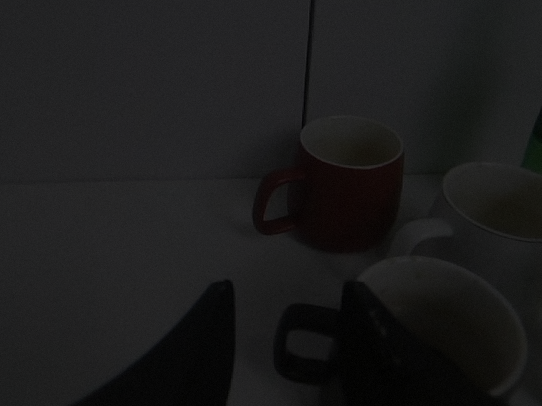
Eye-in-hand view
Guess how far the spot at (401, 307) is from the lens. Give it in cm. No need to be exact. 26 cm.
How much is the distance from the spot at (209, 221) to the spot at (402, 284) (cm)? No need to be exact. 19 cm.
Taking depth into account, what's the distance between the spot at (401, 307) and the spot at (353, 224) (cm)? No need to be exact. 9 cm.
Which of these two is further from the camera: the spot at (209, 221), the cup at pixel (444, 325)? The spot at (209, 221).
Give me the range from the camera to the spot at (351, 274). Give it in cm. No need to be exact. 35 cm.
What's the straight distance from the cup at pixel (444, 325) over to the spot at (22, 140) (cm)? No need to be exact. 36 cm.
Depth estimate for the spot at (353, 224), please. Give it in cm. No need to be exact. 34 cm.
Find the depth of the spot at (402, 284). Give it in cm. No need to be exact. 25 cm.
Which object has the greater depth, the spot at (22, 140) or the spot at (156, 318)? The spot at (22, 140).
